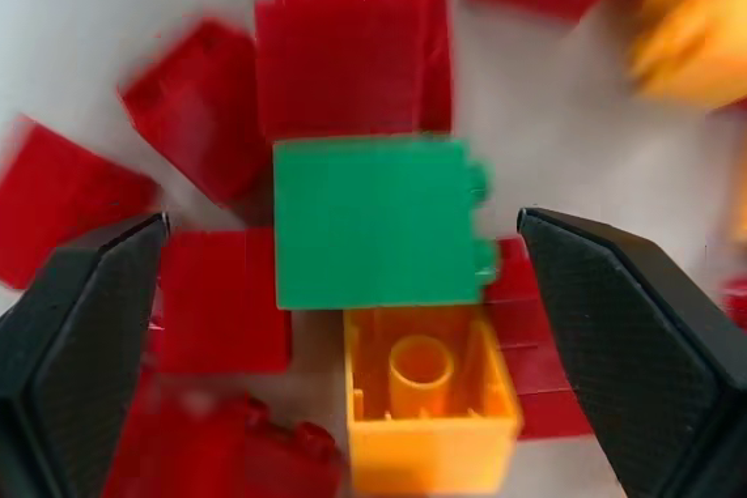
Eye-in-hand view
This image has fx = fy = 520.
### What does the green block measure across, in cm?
About 4 cm across.

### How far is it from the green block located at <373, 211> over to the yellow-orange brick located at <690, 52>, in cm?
Roughly 7 cm in a straight line.

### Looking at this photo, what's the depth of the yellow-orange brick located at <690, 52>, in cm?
Depth: 11 cm.

